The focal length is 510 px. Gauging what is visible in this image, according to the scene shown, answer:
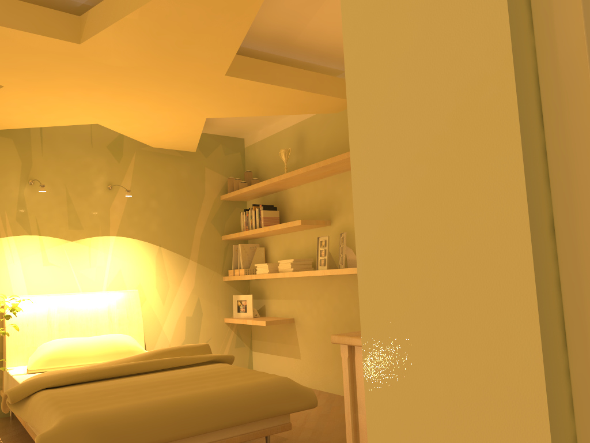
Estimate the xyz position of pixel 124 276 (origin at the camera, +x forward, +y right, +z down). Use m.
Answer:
(4.45, -1.49, 0.47)

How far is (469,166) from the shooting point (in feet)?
2.47

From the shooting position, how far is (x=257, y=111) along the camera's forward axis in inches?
148

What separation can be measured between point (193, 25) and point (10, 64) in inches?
43.9

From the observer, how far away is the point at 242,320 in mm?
4663

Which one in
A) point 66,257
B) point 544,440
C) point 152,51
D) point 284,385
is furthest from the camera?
point 66,257

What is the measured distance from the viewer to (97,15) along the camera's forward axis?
251 cm

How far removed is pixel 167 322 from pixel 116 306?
1.75ft

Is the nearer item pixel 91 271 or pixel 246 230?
pixel 91 271

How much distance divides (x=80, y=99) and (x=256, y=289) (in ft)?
8.13

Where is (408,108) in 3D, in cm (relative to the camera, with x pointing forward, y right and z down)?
(85, 19, -19)

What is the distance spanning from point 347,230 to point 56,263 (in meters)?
2.36

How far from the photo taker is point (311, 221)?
403cm

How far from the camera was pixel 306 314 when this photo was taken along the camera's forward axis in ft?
14.4

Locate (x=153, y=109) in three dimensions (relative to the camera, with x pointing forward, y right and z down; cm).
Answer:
(360, -100, -79)

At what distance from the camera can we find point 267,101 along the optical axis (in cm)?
355

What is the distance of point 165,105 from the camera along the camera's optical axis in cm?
353

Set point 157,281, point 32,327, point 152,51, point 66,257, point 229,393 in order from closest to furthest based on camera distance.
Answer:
point 229,393, point 152,51, point 32,327, point 66,257, point 157,281

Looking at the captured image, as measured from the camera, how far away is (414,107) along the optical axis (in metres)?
0.84

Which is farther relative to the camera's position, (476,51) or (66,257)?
(66,257)

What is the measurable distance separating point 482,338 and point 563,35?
436mm

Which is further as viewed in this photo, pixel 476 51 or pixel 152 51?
pixel 152 51

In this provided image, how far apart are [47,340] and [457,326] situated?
151 inches
